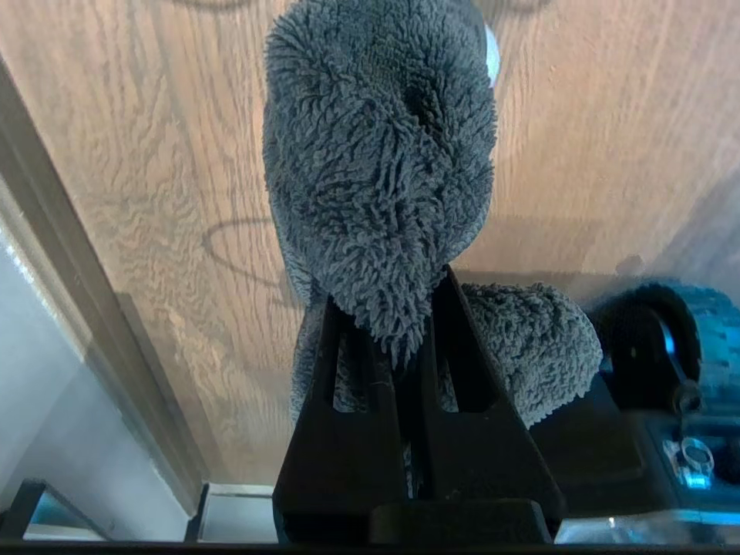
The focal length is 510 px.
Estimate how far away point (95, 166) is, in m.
0.435
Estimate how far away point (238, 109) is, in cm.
39.4
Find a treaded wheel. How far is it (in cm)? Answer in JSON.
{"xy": [697, 311], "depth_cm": 45.7}
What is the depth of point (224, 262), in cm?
52.6
